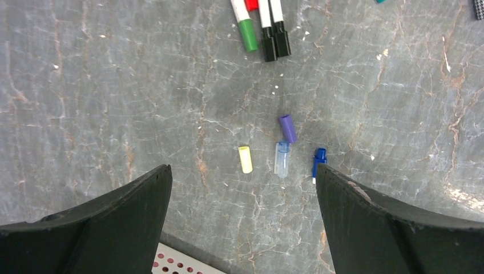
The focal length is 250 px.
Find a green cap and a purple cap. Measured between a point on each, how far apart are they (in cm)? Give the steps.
Green cap: pixel (246, 28), depth ~ 24.4 cm
Purple cap: pixel (286, 119), depth ~ 26.6 cm
Gap across the image ~ 9.9 cm
Depth gap = 26.6 - 24.4 = 2.2 cm
Straight-line distance = sqrt(gap across the image**2 + depth gap**2) = sqrt(9.9**2 + 2.2**2) = 10.1 cm
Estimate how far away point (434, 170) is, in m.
0.27
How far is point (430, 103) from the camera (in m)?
0.25
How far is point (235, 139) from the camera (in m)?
0.29
